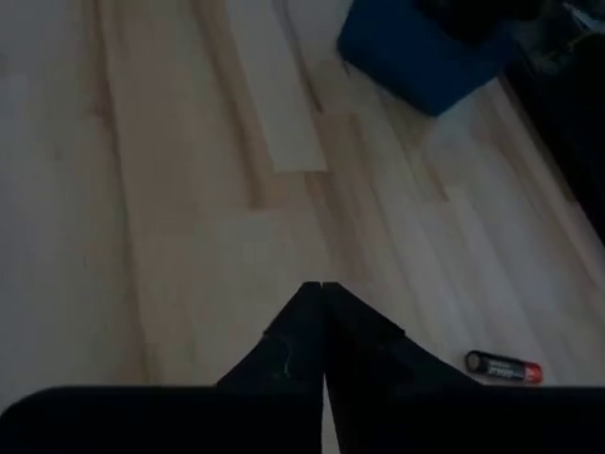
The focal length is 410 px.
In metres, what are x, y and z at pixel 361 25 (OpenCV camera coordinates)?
(0.045, -0.156, 0.319)

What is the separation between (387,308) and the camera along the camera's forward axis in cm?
25.5

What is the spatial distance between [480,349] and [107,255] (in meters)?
0.234

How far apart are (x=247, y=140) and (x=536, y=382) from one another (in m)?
0.243

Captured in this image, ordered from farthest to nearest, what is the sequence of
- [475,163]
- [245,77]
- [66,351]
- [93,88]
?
1. [475,163]
2. [245,77]
3. [93,88]
4. [66,351]

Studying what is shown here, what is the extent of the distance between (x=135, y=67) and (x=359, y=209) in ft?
0.574

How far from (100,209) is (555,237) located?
1.136ft

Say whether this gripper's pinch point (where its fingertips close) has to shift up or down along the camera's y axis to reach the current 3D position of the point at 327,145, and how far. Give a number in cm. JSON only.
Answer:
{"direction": "up", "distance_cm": 7.7}

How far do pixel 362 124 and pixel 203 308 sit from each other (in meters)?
0.190

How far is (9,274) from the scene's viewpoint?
18.2 centimetres

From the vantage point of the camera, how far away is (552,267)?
331mm

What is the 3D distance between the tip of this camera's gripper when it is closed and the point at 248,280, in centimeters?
12.3

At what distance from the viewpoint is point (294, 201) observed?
26.2 cm

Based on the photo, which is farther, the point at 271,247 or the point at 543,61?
the point at 543,61

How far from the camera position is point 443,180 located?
32.6 centimetres

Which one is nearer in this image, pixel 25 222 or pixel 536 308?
pixel 25 222

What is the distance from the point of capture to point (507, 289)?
0.990ft

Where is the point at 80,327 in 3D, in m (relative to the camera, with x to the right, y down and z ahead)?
(-0.104, 0.047, 0.184)

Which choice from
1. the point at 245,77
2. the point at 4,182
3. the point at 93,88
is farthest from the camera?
the point at 245,77

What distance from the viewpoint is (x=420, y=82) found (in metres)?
0.335

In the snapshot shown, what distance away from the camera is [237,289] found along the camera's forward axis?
0.730 ft

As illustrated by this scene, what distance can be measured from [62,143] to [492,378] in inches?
11.48

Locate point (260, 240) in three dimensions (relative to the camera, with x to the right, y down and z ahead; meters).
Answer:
(-0.025, 0.008, 0.241)

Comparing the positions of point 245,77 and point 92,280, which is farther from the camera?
point 245,77

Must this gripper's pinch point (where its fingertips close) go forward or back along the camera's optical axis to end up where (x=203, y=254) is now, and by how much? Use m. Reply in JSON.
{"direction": "forward", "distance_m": 0.114}

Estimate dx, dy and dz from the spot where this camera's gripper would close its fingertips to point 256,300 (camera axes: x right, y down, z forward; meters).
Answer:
(-0.030, 0.022, 0.114)

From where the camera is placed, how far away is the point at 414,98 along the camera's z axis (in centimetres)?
34.8
